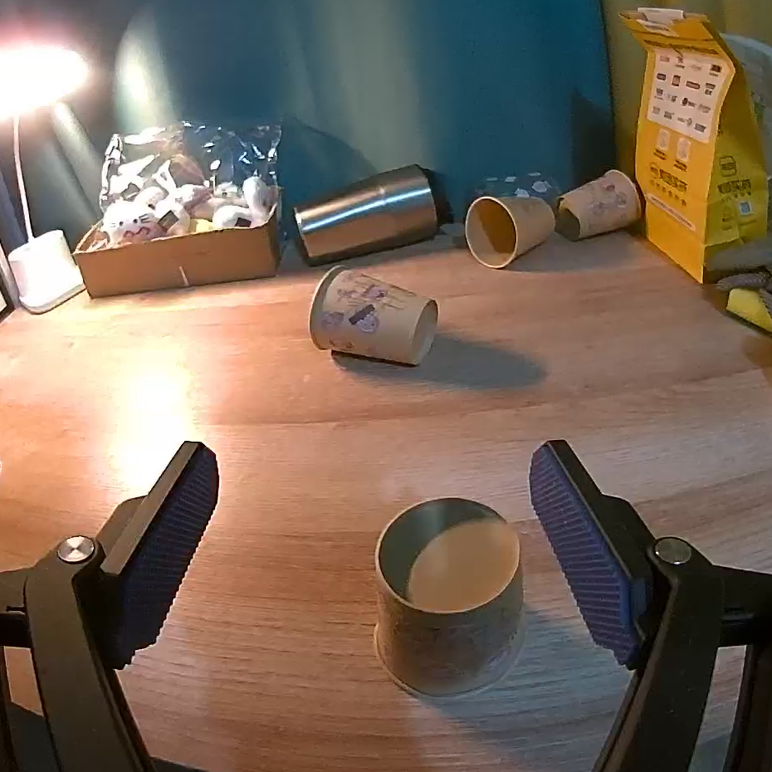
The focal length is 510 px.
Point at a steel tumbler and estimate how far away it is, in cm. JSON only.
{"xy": [369, 215], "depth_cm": 55.7}
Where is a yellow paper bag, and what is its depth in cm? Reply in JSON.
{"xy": [689, 140], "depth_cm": 40.2}
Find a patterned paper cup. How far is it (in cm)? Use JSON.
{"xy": [450, 605], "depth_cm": 15.3}
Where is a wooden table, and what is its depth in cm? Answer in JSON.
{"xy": [672, 398], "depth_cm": 32.0}
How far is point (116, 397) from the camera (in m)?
0.404
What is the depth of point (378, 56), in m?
0.554
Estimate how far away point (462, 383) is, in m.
0.375
